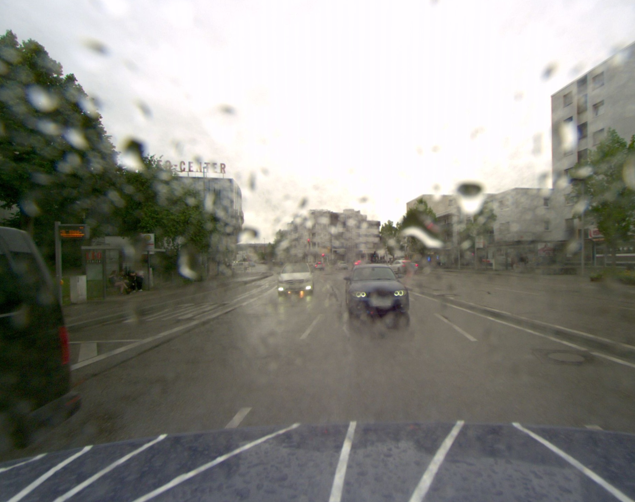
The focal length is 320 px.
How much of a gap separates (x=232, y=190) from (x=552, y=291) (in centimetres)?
3566

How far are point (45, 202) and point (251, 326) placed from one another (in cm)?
2317

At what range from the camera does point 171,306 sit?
13.8 m

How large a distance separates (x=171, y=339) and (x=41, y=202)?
73.9 feet

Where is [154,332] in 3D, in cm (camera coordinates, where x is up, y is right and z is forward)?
(-217, -421, 887)

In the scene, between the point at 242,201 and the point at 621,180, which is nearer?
the point at 621,180

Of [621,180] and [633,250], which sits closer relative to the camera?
[621,180]

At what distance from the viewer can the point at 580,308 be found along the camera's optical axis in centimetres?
832

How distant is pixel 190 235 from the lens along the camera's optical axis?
28056 mm

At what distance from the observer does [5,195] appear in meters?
19.8

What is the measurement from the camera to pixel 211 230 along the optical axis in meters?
26.1

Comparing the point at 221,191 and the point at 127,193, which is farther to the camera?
the point at 221,191

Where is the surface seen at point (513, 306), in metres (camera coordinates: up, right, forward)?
(-1.77, 6.28, 9.38)

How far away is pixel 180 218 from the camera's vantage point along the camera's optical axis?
23.9m

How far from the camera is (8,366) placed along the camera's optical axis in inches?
95.5

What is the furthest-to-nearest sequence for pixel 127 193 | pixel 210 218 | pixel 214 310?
1. pixel 127 193
2. pixel 210 218
3. pixel 214 310

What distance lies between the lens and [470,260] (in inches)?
1713

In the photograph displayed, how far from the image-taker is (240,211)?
4417cm

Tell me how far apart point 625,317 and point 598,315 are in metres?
0.51

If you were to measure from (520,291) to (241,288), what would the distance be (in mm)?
17135

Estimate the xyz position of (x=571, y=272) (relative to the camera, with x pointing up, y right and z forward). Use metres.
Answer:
(-1.67, 19.24, 21.82)

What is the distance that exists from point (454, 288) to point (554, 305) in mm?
6141

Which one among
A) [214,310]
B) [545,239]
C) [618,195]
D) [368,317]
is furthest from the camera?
[545,239]
